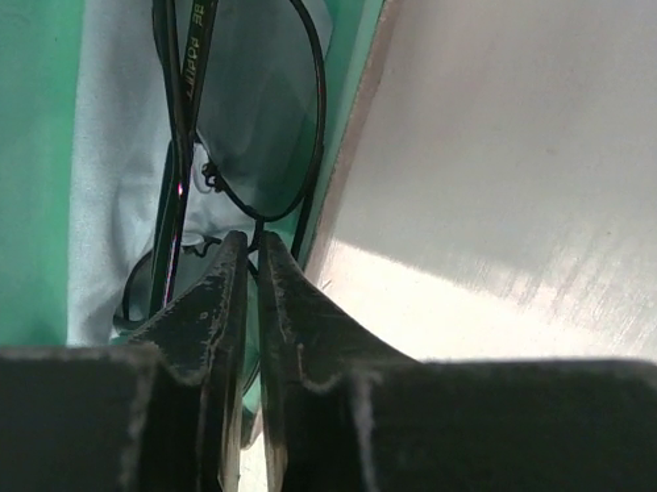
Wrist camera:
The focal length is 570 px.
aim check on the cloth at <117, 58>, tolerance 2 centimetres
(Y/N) N
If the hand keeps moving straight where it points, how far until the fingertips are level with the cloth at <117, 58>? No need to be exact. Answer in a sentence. The forward offset of the cloth at <117, 58> from the gripper's fingertips along the gripper's pointing direction is 3 centimetres.
